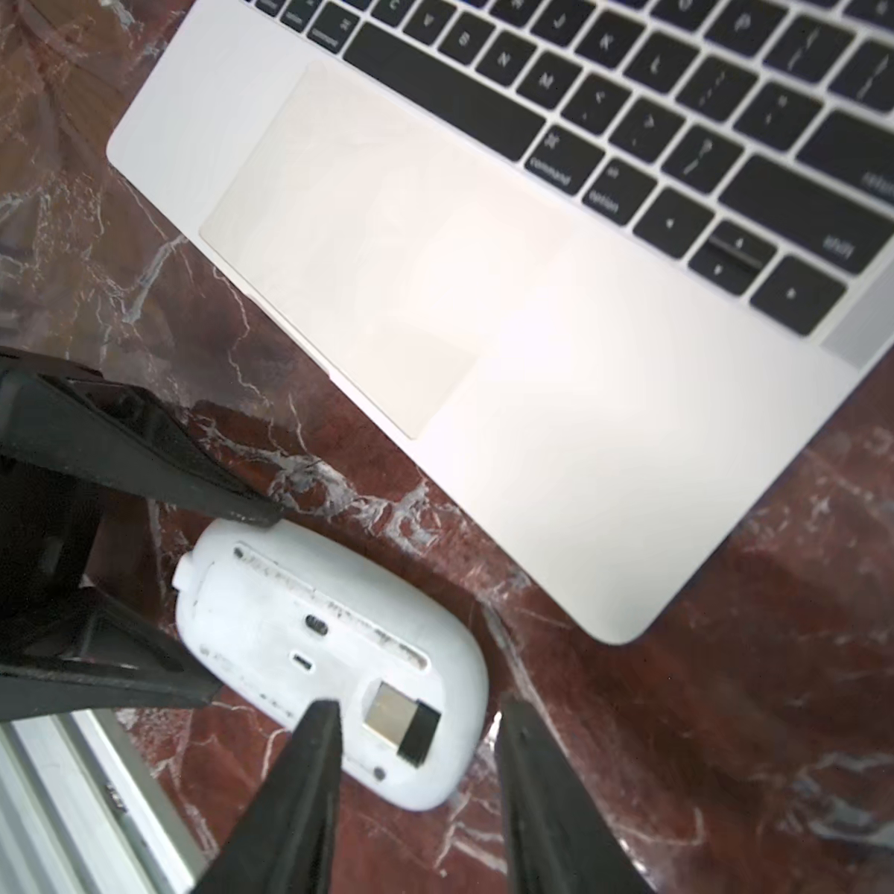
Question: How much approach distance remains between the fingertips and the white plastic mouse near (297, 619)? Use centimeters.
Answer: 5.4

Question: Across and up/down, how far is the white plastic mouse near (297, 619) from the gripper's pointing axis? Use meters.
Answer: left: 0.038 / down: 0.028

